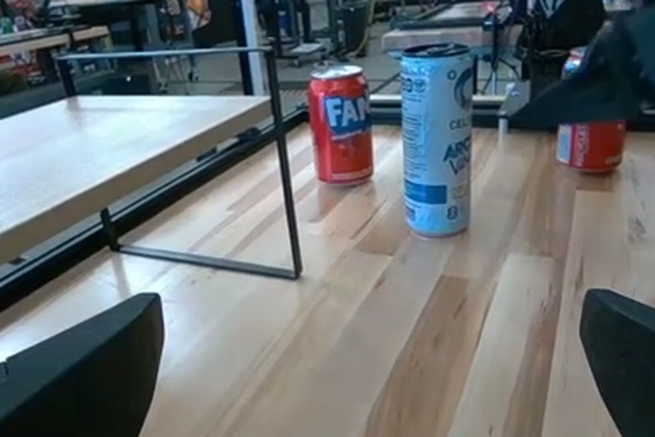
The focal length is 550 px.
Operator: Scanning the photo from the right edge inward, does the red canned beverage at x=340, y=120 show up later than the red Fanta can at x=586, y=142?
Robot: Yes
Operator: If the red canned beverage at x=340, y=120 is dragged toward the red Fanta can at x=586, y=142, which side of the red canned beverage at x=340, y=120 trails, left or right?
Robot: Left
